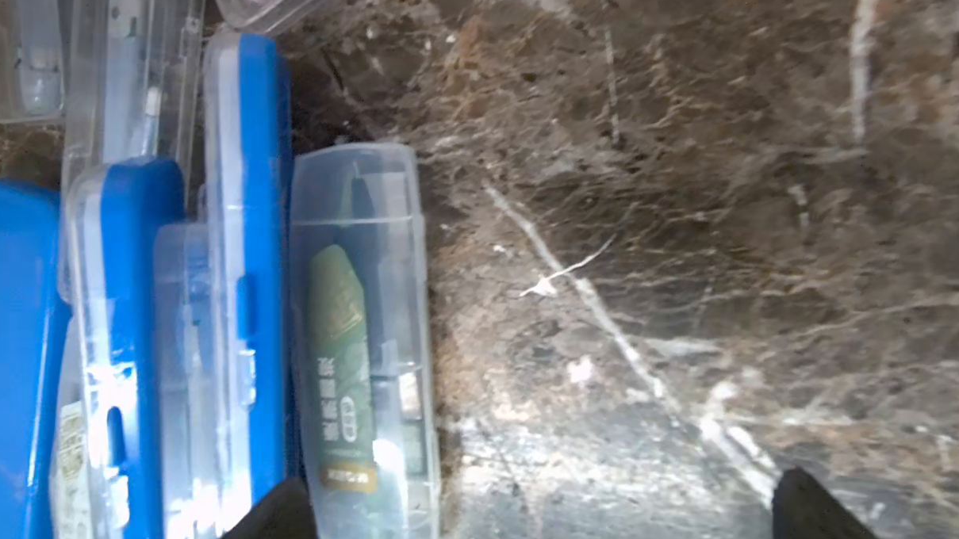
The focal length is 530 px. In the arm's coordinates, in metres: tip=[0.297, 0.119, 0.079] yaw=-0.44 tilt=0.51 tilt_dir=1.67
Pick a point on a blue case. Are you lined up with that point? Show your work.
Blue case: at (16, 315)
Spot straight below the gripper: (605, 372)
Offset right in the picture ≈ -0.229 m
Offset up in the picture ≈ 0.003 m
Picture right, in the arm's axes = (cos(yaw), sin(yaw)) = (cos(-0.44), sin(-0.44)) = (0.905, -0.426)
Picture up, in the arm's axes = (-sin(yaw), cos(yaw)) = (0.426, 0.905)
Move = offset right × picture right + offset up × picture up = -0.229 × (0.905, -0.426) + 0.003 × (0.426, 0.905) = (-0.206, 0.100) m
New position = tip + move = (0.297, 0.119) + (-0.206, 0.100) = (0.091, 0.219) m
Length of the move = √((-0.206)² + 0.100²) = 0.229 m
Lined up (within 0.02 m)? 0.229 ≥ 0.02, so no
